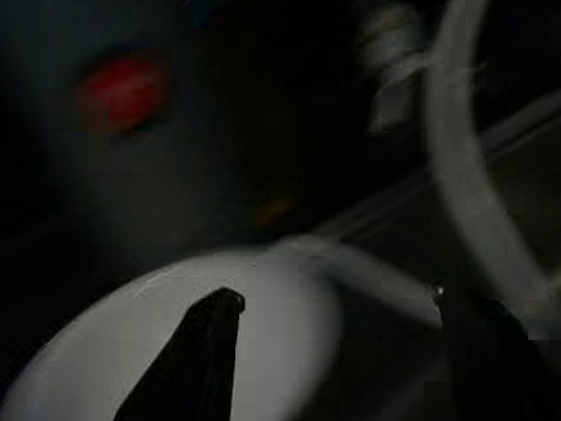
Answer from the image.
Please tell me the depth of the point at <175, 134> as seen from the camera.
Options: 0.298 metres | 0.176 metres
0.298 metres
Please tell me the depth of the point at <94, 360> as seen from the camera.
Options: 0.091 metres | 0.294 metres | 0.163 metres | 0.050 metres
0.294 metres
Please tell me the depth of the point at <403, 379> as seen from the camera.
Options: 0.481 metres | 0.322 metres
0.481 metres
Please tell me the depth of the point at <41, 20> as seen from the camera.
Options: 1.015 metres | 2.026 metres | 0.508 metres | 0.255 metres
0.255 metres
Please tell me the depth of the point at <54, 117> as seen from the camera.
Options: 0.131 metres | 0.276 metres
0.276 metres
Please tell me the depth of the point at <76, 143> as seen from the camera.
Options: 0.284 metres | 0.191 metres
0.284 metres
